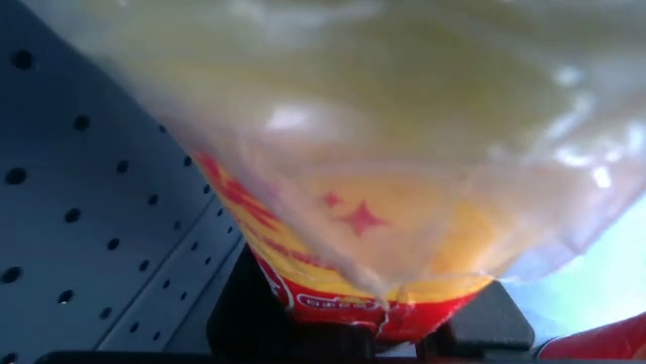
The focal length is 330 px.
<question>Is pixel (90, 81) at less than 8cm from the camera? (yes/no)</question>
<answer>no</answer>
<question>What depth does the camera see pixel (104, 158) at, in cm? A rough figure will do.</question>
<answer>13cm</answer>
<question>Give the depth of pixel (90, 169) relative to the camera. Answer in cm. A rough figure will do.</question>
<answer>12cm</answer>
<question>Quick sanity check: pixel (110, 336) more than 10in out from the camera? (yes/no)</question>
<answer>no</answer>
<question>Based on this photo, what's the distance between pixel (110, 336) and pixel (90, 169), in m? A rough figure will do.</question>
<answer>0.09m</answer>
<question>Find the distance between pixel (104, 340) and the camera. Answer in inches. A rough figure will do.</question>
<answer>6in</answer>
